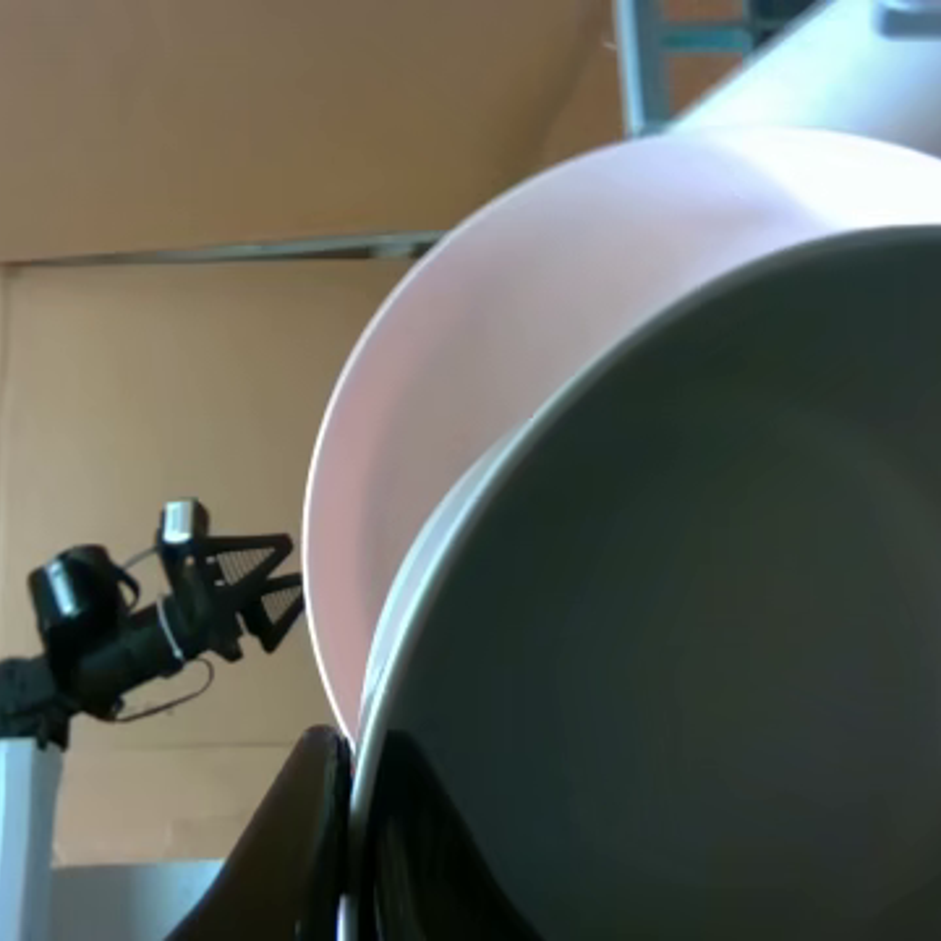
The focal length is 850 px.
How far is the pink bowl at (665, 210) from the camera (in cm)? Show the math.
Real span: about 15.3 cm
Edge pixels: (304, 553), (872, 142)
Span in pixels = sqrt((872 - 304)^2 + (553 - 142)^2) = 701 px
Distance = focal length * real span / span in pixels = 850 * 15.3 / 701 = 18.6 cm
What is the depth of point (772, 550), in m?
0.140
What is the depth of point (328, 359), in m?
1.208
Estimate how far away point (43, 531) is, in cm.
116.1
